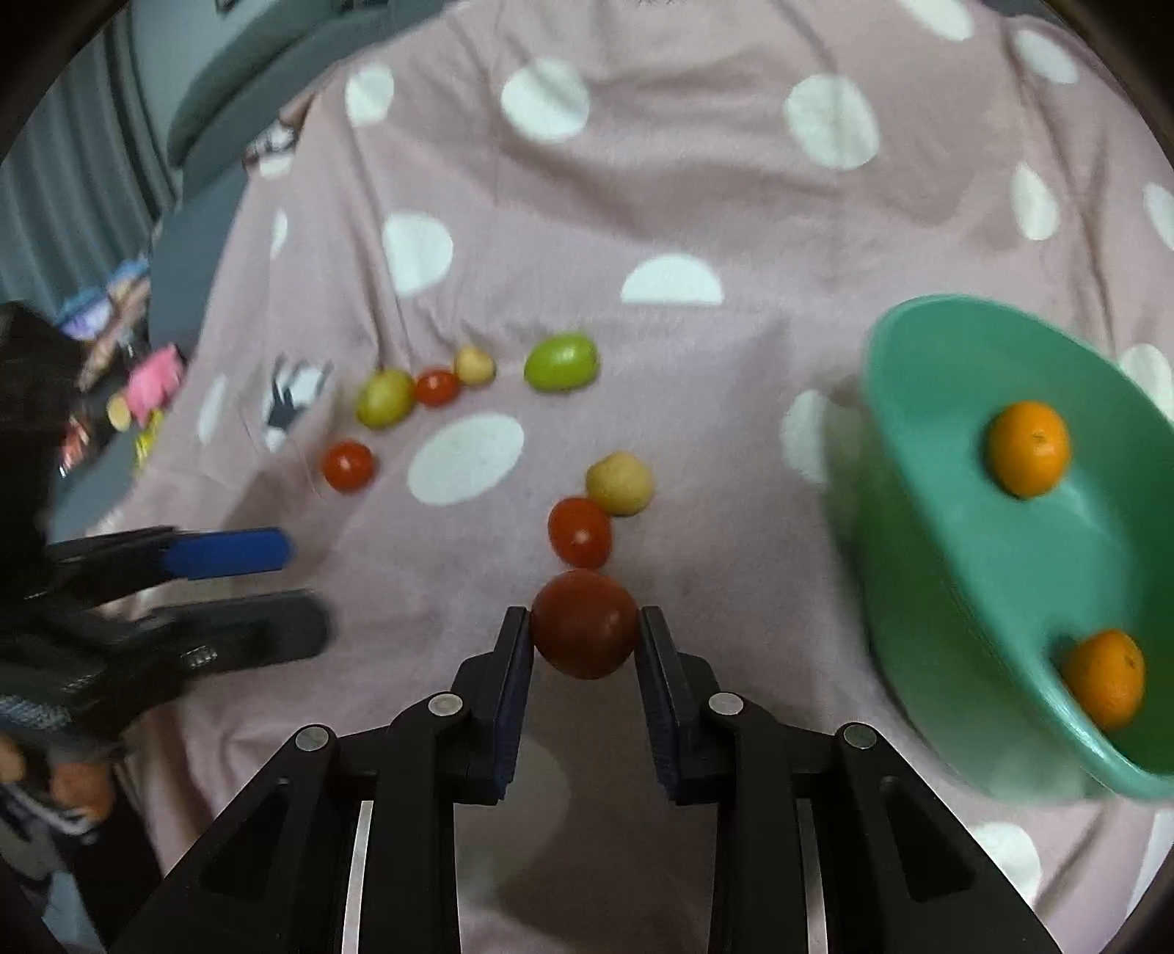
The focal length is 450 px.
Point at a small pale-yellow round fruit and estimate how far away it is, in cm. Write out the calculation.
Location: (621, 485)
Endpoints: (596, 463), (646, 505)
Apparent size = sqrt((646 - 596)**2 + (505 - 463)**2) = 65 px
Real size ~ 2.6 cm
Depth = focal length * real size / apparent size = 450 * 2.6 / 65 = 18.0 cm
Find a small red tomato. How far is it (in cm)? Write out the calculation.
Location: (577, 525)
Endpoints: (548, 533), (611, 533)
Apparent size = 611 - 548 = 63 px
Real size ~ 2.4 cm
Depth = focal length * real size / apparent size = 450 * 2.4 / 63 = 17.1 cm
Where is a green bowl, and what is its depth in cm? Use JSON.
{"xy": [943, 584], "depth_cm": 6.6}
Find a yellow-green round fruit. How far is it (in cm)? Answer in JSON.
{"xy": [389, 392], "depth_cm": 26.7}
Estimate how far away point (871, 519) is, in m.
0.100
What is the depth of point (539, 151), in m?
0.253
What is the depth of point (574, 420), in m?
0.242
